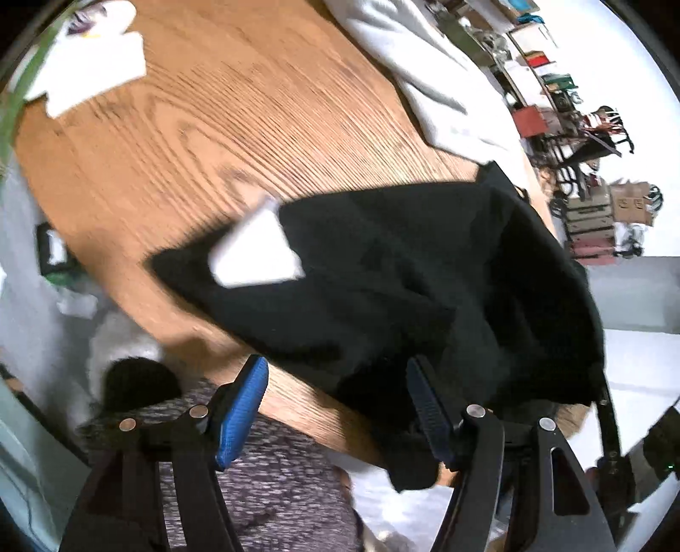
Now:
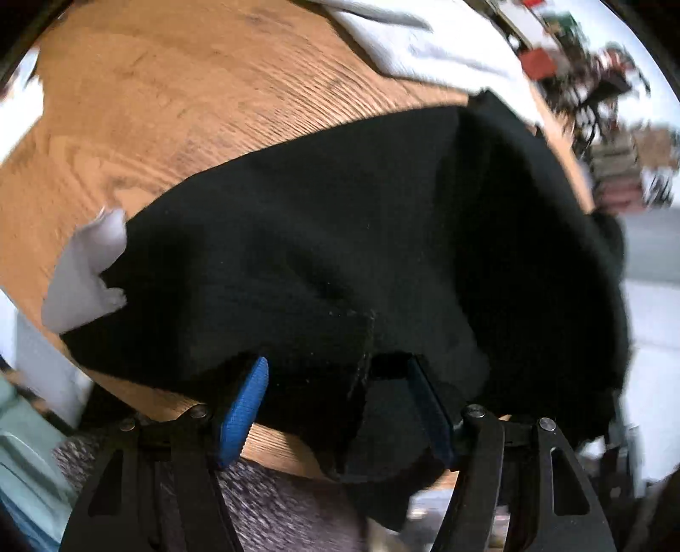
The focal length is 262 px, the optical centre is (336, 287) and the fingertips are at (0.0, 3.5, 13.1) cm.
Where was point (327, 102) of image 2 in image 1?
[394, 161]
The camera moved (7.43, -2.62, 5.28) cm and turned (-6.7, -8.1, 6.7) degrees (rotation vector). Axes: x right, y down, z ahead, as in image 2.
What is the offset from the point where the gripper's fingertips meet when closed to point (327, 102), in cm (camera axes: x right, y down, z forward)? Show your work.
In image 1: (394, 161)
Lens distortion: too large to triangulate
Depth ≈ 14.2 cm
Right of the camera ≈ -0.6 cm
Down from the camera ≈ -12.2 cm
Offset = (right, down, depth) - fingertips = (-0.6, -12.2, 14.2) - (0.0, 3.5, 13.1) = (-0.6, -15.7, 1.1) cm
Between the fingers? no
